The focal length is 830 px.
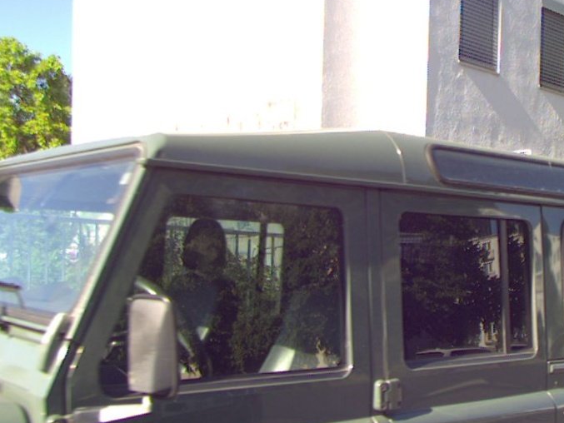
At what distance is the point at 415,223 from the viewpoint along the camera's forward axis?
2476 mm

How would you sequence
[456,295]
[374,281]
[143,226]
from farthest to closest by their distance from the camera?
[456,295] → [374,281] → [143,226]

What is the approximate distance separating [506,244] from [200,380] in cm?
116

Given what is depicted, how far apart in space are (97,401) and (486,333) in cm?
156

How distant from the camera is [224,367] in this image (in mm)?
2985

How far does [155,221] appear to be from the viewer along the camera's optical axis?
6.28ft

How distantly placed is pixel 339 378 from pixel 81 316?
1838 millimetres

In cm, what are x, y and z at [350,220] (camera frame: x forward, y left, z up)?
(230, -19, -2)

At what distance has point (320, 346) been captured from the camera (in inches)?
145

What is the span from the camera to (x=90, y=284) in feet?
6.11

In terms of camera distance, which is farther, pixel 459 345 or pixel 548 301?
pixel 459 345

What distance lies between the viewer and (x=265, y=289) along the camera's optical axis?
2.31 metres

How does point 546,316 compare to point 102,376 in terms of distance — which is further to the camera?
point 102,376

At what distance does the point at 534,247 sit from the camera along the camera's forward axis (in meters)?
2.79

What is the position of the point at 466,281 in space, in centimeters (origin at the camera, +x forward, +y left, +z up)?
(300, -68, -25)

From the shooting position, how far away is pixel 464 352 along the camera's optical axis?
249 cm

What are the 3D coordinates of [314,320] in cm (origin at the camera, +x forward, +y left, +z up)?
(398, -16, -51)

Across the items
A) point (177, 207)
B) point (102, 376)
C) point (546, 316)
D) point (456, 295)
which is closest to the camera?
point (177, 207)

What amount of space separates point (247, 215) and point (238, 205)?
6cm

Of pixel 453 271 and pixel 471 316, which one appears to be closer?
pixel 471 316

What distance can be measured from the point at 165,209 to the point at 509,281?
1.45 metres

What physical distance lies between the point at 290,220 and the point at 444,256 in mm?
595

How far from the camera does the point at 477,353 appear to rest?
2755mm
